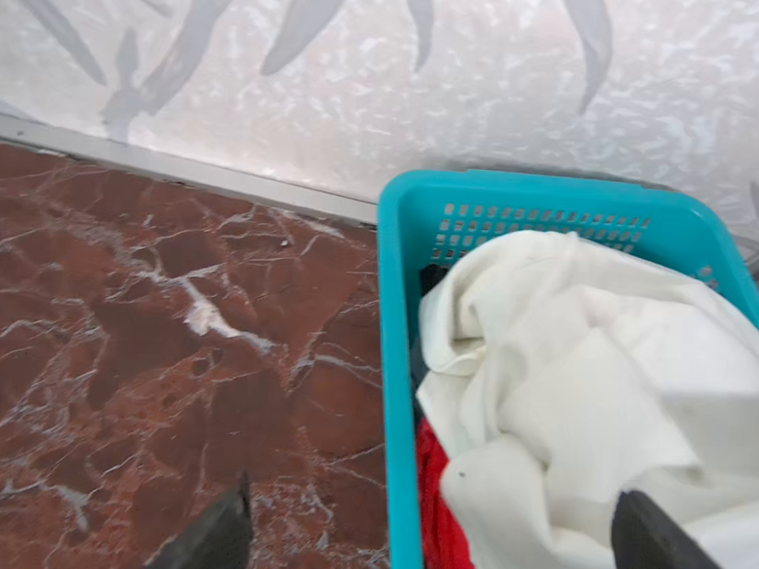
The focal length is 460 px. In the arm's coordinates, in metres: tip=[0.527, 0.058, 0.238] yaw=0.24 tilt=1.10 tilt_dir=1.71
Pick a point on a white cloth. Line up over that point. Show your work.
White cloth: pixel (604, 382)
Spot straight below the gripper: (348, 568)
Offset right in the picture ≈ 0.079 m
Offset up in the picture ≈ 0.048 m
Picture right, in the arm's axes = (cos(yaw), sin(yaw)) = (cos(0.24), sin(0.24)) = (0.971, 0.238)
Picture up, in the arm's axes = (-sin(yaw), cos(yaw)) = (-0.238, 0.971)
Move = offset right · picture right + offset up · picture up = 0.079 · (0.971, 0.238) + 0.048 · (-0.238, 0.971) = (0.065, 0.065) m
New position = tip + move = (0.527, 0.058) + (0.065, 0.065) = (0.592, 0.123) m
Length of the move = √(0.065² + 0.065²) = 0.092 m
Lined up to begin with (within 0.02 m)? 0.092 ≥ 0.02, so no
